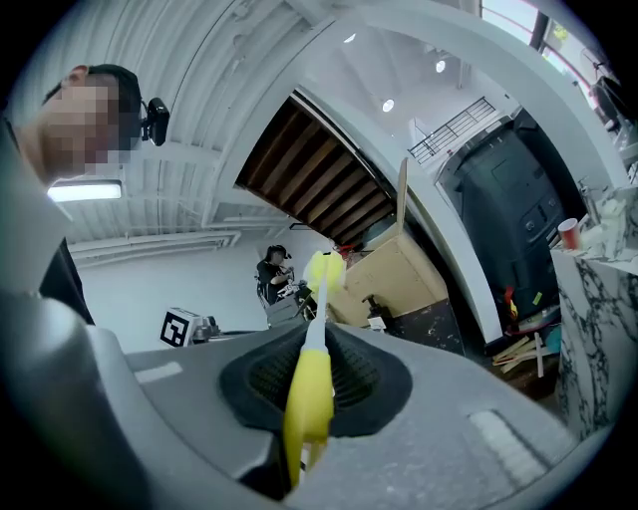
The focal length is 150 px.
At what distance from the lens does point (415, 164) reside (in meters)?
0.592

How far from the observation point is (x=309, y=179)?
1.870 m

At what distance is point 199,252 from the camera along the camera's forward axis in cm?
218.3

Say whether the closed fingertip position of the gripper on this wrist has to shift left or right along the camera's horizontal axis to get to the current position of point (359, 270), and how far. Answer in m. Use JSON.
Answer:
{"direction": "right", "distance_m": 0.163}

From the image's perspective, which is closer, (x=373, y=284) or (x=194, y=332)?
(x=194, y=332)

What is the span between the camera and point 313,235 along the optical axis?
3.633 meters

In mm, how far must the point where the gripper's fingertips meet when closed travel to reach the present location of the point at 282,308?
1175

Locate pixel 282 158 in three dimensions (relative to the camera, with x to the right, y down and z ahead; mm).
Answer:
(-451, -1116, 1662)

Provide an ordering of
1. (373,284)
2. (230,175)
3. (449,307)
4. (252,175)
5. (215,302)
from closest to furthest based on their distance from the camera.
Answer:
(449,307) → (373,284) → (230,175) → (252,175) → (215,302)

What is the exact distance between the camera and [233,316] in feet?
6.782

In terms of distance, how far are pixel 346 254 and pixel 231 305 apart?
209.7 centimetres

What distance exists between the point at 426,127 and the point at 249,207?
631.7cm

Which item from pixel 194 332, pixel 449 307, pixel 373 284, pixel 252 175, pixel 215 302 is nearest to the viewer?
pixel 194 332

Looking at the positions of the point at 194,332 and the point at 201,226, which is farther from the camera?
the point at 201,226

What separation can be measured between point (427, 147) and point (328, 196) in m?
5.037

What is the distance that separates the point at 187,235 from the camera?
181.2 cm

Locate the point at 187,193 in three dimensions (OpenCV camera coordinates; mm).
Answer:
(-1738, -739, 1550)

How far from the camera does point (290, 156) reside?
1598 millimetres

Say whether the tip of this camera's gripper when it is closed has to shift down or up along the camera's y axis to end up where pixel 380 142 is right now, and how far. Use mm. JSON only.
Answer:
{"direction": "up", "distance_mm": 617}

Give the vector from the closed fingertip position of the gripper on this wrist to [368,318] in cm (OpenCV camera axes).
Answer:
(19.5, 21.2, 42.8)

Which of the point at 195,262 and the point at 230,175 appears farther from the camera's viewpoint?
the point at 195,262

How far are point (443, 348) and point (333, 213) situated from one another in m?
2.288

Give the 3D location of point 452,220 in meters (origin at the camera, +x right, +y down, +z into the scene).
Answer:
(0.589, -0.129, 0.536)

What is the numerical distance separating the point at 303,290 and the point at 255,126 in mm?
1570

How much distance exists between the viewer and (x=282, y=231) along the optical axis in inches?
135.87

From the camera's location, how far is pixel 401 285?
1.643ft

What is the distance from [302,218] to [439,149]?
5523 mm
